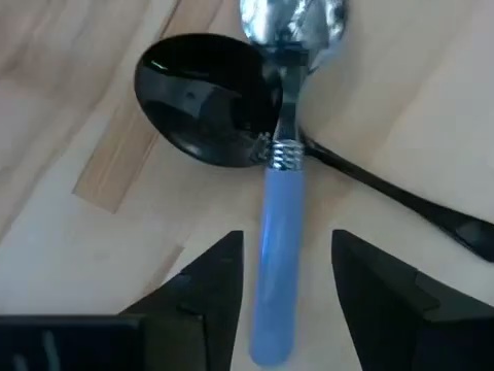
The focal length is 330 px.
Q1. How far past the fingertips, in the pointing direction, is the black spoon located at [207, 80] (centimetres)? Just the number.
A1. 0.9

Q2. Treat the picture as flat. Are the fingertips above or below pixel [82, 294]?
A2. Above

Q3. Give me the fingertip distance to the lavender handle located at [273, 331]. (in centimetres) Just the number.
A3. 4.1

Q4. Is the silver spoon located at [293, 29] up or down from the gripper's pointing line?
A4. up

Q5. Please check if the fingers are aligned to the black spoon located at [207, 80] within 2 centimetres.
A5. No

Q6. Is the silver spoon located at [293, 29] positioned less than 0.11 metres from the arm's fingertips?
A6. Yes

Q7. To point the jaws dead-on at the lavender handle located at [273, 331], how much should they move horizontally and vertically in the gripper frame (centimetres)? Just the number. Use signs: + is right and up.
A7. (-0.5, -4.0)

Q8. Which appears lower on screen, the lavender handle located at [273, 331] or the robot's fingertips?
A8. The lavender handle located at [273, 331]

